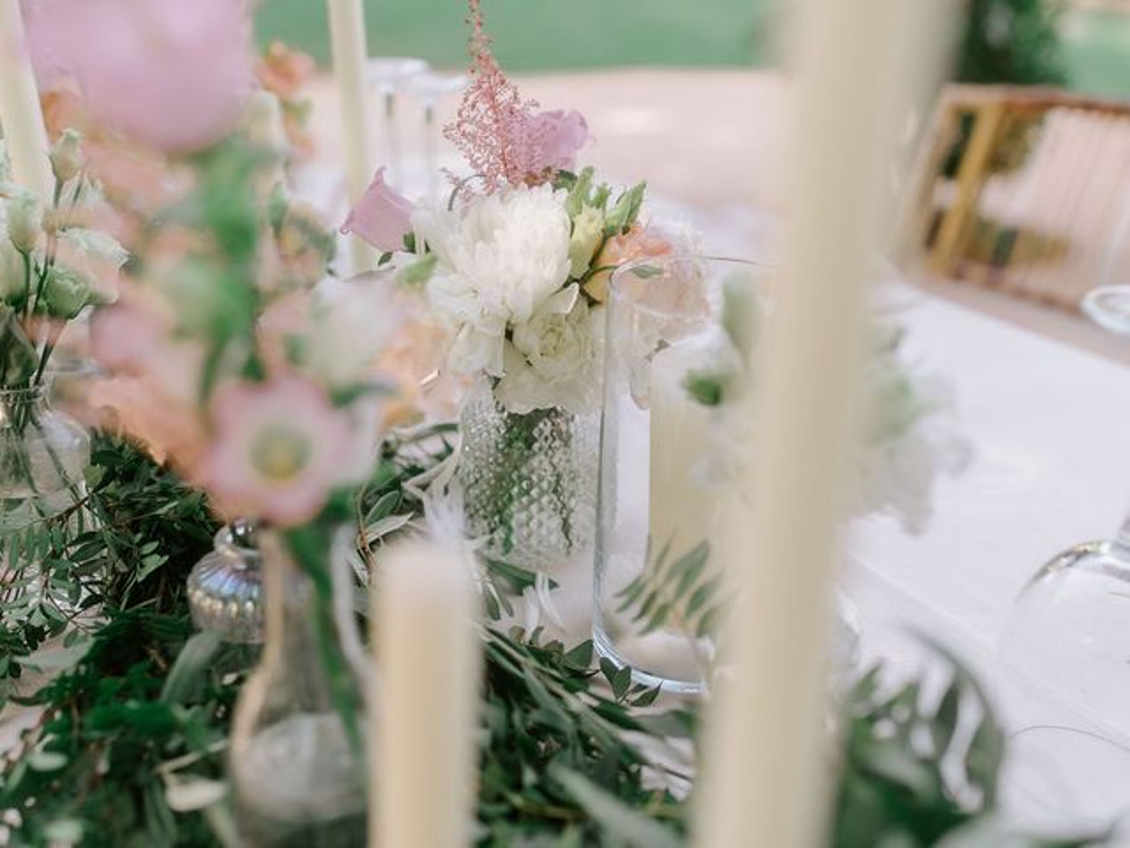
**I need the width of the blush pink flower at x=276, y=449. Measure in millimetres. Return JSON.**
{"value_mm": 49}

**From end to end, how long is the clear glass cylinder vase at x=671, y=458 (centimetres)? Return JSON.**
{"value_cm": 18.5}

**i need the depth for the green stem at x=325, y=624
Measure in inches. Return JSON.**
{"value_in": 22.0}

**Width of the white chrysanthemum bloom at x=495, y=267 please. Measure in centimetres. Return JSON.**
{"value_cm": 8.9}

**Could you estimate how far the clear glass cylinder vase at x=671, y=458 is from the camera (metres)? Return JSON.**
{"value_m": 0.741}

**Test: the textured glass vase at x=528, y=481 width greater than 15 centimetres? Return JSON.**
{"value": false}

